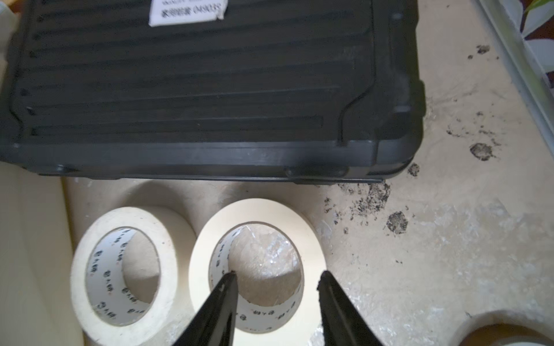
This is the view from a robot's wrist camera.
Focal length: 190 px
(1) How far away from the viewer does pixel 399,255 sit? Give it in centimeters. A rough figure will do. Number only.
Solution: 18
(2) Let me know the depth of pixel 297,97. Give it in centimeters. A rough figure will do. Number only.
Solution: 13
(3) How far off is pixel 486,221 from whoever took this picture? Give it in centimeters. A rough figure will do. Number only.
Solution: 17
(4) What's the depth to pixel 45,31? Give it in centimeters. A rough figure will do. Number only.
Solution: 18
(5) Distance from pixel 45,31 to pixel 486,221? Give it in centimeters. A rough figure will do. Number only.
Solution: 43
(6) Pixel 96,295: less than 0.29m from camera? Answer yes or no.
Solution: Yes
